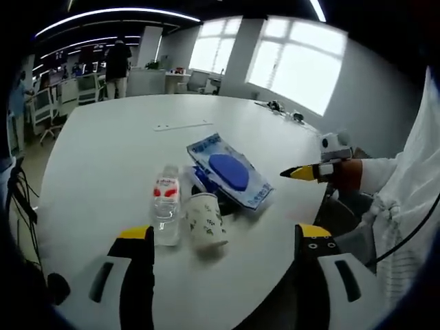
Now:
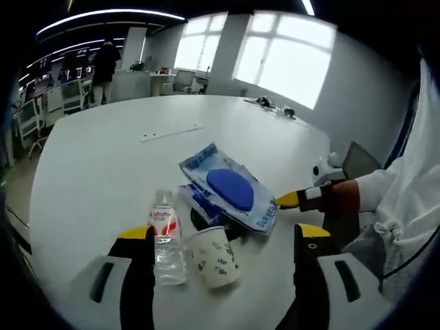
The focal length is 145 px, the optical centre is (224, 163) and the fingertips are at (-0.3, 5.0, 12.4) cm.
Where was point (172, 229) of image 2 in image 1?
[173, 193]
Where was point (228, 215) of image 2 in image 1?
[223, 191]
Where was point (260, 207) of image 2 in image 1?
[253, 189]
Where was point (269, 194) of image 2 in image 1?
[263, 180]
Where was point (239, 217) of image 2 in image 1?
[233, 194]
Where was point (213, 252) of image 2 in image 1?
[203, 213]
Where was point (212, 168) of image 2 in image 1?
[214, 153]
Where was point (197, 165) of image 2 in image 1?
[201, 149]
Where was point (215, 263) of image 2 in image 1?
[204, 223]
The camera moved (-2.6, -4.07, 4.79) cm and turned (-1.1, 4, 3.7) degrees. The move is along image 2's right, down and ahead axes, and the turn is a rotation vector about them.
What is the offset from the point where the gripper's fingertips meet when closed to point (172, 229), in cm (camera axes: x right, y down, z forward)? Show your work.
In image 1: (173, 193)
Lens distortion: too large to triangulate
Depth ≈ 18.0 cm
Right of the camera ≈ -7.3 cm
Down from the camera ≈ 9.3 cm
From the fingertips = (right, down, depth) − fingertips = (-7.3, 9.3, 18.0) − (-0.3, 5.0, 12.4) = (-7.0, 4.3, 5.6) cm
Would the fingertips close on that exact spot? no
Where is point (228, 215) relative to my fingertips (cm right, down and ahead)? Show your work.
In image 1: (223, 191)
Lens distortion: too large to triangulate
Depth ≈ 24.6 cm
Right of the camera ≈ 0.8 cm
Down from the camera ≈ 9.1 cm
From the fingertips = (right, down, depth) − fingertips = (0.8, 9.1, 24.6) − (-0.3, 5.0, 12.4) = (1.1, 4.1, 12.2) cm
Would the fingertips close on that exact spot? no
